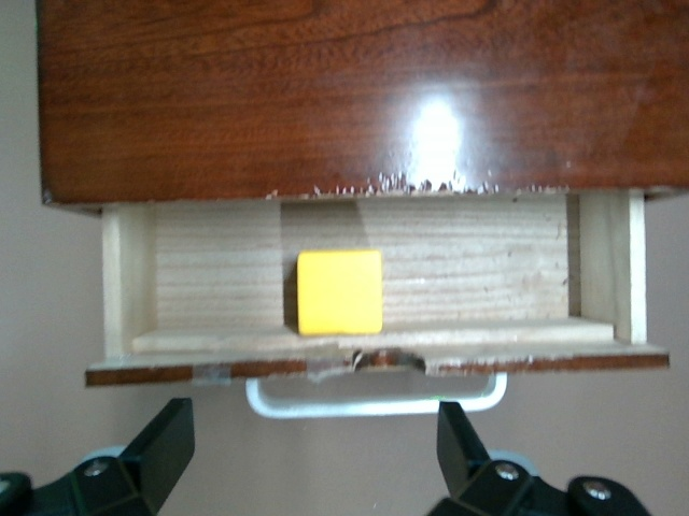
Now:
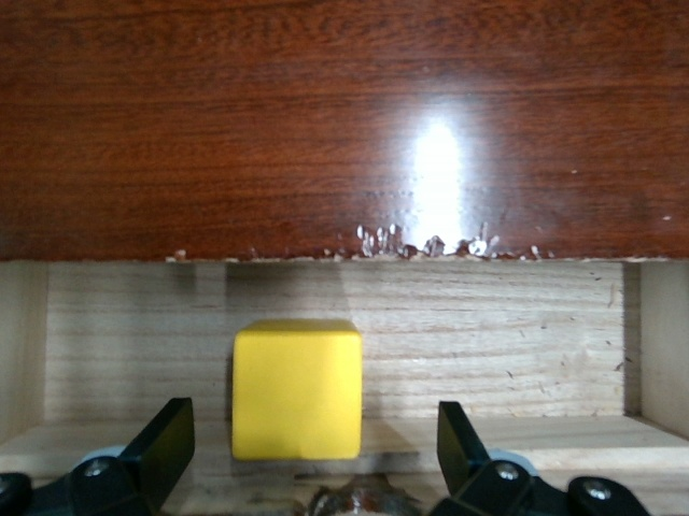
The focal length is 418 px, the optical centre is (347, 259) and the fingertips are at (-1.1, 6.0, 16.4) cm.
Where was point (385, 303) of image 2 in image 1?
[395, 240]
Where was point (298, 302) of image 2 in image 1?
[333, 241]
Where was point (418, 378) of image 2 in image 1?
[419, 293]
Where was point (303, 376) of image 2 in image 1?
[344, 280]
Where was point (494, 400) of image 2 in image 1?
[475, 307]
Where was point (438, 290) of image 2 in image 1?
[432, 229]
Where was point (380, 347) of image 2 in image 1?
[392, 271]
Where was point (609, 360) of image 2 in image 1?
[558, 277]
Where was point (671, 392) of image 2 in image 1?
[598, 295]
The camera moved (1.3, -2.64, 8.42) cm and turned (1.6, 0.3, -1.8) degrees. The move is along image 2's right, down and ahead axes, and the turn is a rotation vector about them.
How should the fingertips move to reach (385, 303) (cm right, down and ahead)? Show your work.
In image 1: (395, 240)
Lens distortion: small
Corrected for the turn = (395, 240) rotated by (-1.6, -0.3, 1.8) degrees = (393, 253)
Shift in y = 253 − 303 = -50 px
Pixels from centre = 253 − 259 = -6 px
Depth = (focal length × move down − pixels from centre × move ahead) ÷ shift = (418 × (-2.64) − (-6) × 8.42) ÷ (-50) = (-1103.52 − (-50.52)) ÷ (-50) = -1053 ÷ (-50) = 21.1 cm
Right of the camera = (x − centre x) × depth ÷ focal length = (385 − 347) × 21.1 ÷ 418 = 1.9 cm
Down from the camera = (y − centre y) × depth ÷ focal length = (303 − 259) × 21.1 ÷ 418 = 2.2 cm
Offset = (right, down, depth) − fingertips = (1.9, 2.2, 21.1) − (-1.1, 6.0, 16.4) = (3.0, -3.8, 4.7) cm
Between the fingers? no
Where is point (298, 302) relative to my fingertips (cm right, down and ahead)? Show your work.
In image 1: (333, 241)
Lens distortion: small
Corrected for the turn = (333, 241) rotated by (-1.6, -0.3, 1.8) degrees = (331, 252)
Shift in y = 252 − 302 = -50 px
Pixels from centre = 252 − 259 = -7 px
Depth = (focal length × move down − pixels from centre × move ahead) ÷ shift = (418 × (-2.64) − (-7) × 8.42) ÷ (-50) = (-1103.52 − (-58.94)) ÷ (-50) = -1044.58 ÷ (-50) = 20.9 cm
Right of the camera = (x − centre x) × depth ÷ focal length = (298 − 347) × 20.9 ÷ 418 = -2.4 cm
Down from the camera = (y − centre y) × depth ÷ focal length = (302 − 259) × 20.9 ÷ 418 = 2.1 cm
Offset = (right, down, depth) − fingertips = (-2.4, 2.1, 20.9) − (-1.1, 6.0, 16.4) = (-1.3, -3.9, 4.5) cm
Between the fingers? no
